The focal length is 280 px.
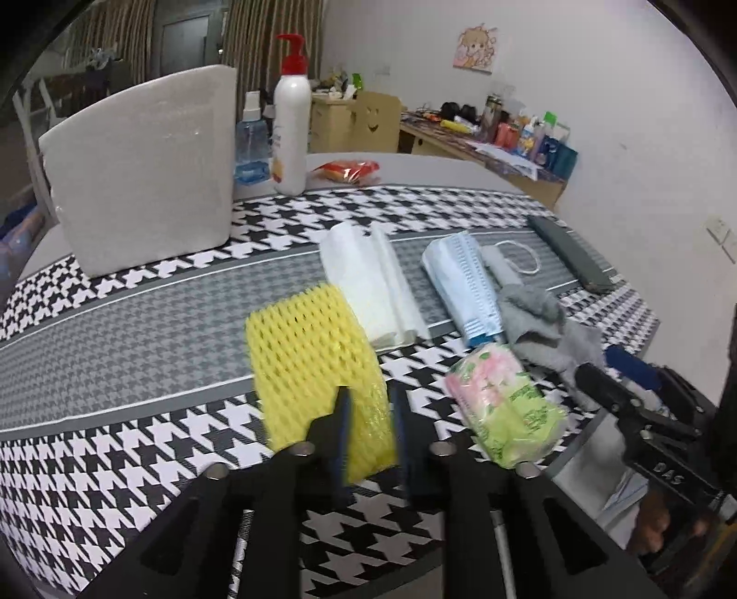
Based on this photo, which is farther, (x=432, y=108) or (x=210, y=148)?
(x=432, y=108)

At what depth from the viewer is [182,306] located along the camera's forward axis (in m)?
0.174

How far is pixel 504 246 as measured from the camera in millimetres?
299

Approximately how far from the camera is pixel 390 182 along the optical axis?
1.214 feet

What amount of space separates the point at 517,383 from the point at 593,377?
0.175ft

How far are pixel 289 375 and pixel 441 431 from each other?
8.7 cm

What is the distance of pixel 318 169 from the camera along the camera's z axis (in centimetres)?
34.1

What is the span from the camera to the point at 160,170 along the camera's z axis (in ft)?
0.475

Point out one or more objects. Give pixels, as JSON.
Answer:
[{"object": "yellow foam net", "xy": [309, 364]}]

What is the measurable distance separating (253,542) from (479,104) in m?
1.651

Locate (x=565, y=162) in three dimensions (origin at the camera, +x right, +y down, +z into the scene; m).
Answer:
(0.776, -0.627, 0.796)

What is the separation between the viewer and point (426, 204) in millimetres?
335

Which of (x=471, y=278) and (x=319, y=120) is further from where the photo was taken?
(x=319, y=120)

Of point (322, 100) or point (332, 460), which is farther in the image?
point (322, 100)

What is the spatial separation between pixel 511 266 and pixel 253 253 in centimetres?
25.4

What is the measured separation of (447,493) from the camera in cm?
6.3

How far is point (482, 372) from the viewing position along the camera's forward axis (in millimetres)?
156

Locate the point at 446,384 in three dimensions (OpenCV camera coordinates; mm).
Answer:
(46, 39, 166)
